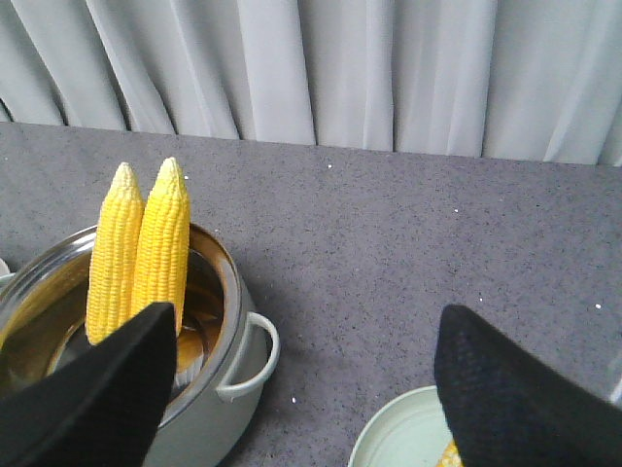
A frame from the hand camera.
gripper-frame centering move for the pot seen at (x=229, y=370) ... left 6.2 cm, down 17.6 cm
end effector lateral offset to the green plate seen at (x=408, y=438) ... right 8.9 cm
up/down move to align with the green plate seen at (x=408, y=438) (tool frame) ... down 26.7 cm
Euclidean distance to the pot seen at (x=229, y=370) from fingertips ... 28.1 cm
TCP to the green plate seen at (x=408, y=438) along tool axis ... 22.9 cm
